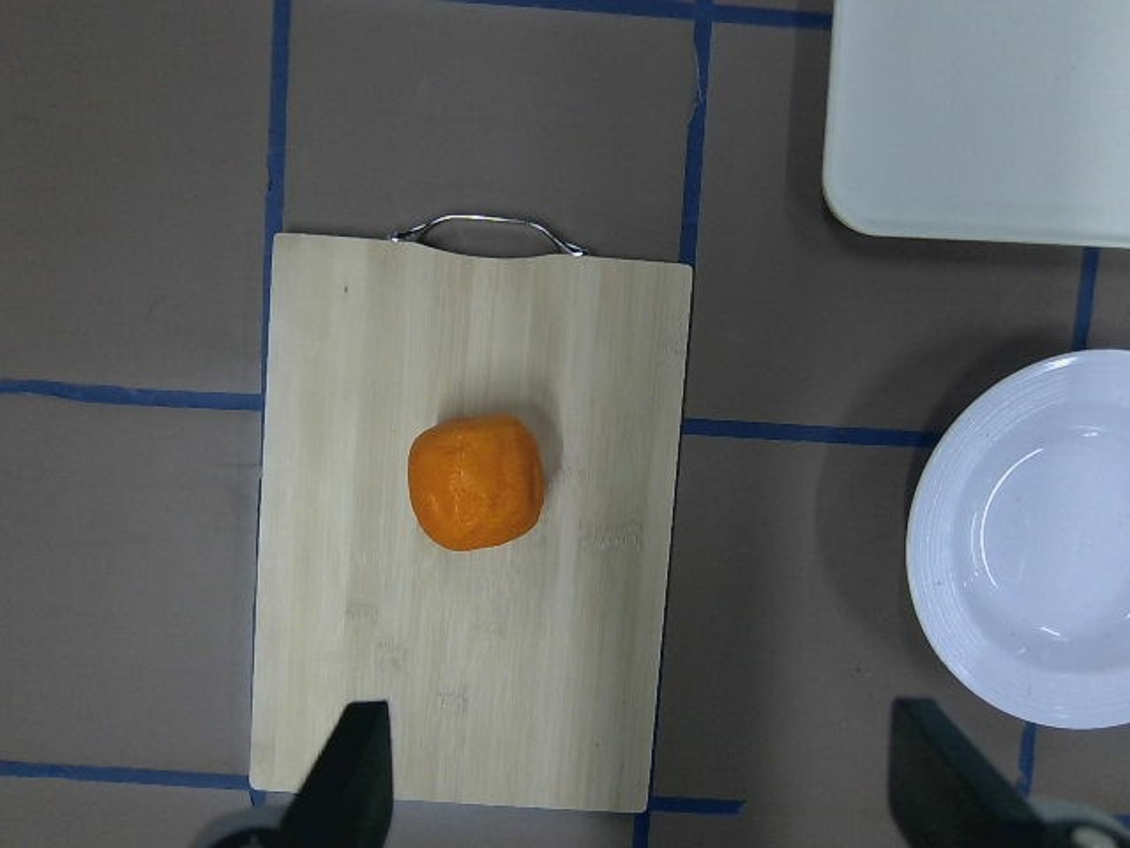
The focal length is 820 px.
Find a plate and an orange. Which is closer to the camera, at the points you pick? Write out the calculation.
Plate: at (1017, 537), depth ≈ 49.4 cm
Orange: at (477, 481), depth ≈ 41.3 cm
Comparison: 41.3 < 49.4
Closer: orange
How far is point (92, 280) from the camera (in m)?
0.478
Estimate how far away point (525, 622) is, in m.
0.491
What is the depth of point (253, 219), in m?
0.476
